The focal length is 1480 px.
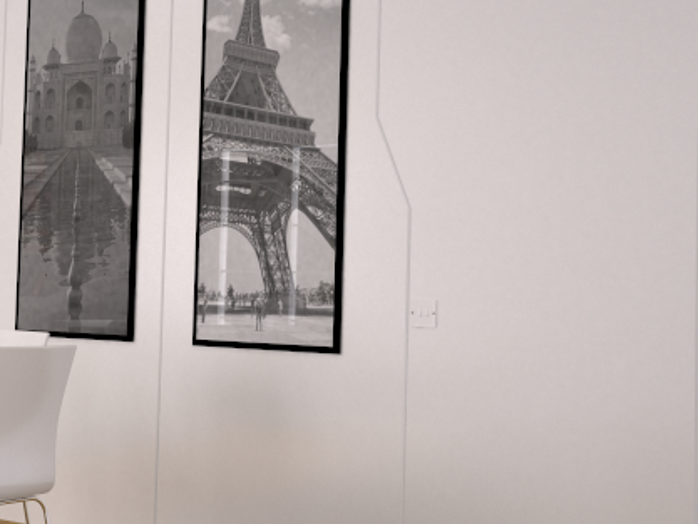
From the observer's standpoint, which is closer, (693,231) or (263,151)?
(693,231)

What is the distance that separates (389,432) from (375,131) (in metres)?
1.17

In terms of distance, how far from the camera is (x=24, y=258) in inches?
276

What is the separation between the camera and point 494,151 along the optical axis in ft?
18.1

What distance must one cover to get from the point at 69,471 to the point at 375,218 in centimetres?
203

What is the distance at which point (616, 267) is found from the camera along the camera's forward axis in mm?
5211

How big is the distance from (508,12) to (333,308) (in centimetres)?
135

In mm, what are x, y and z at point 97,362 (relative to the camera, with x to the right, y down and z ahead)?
(-1138, 455, 6701)

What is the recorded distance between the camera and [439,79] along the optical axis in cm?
567

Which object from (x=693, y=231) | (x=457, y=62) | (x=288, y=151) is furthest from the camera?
(x=288, y=151)

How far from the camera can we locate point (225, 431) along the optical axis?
20.5 ft

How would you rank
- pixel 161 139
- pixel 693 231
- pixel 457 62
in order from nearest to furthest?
pixel 693 231, pixel 457 62, pixel 161 139

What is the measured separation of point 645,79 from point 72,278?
2.90m

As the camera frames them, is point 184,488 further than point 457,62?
Yes

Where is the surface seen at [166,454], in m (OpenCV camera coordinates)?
(-0.79, 0.83, 6.43)

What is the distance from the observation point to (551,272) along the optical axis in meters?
5.36

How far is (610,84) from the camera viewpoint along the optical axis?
525cm

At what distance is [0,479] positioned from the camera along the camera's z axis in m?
4.52

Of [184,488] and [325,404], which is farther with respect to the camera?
[184,488]

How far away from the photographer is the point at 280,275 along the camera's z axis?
6.07 m

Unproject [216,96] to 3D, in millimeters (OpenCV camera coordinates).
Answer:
(-566, -709, 6310)

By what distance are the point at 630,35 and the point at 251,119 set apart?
67.3 inches

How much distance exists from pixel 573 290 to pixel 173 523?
7.05ft
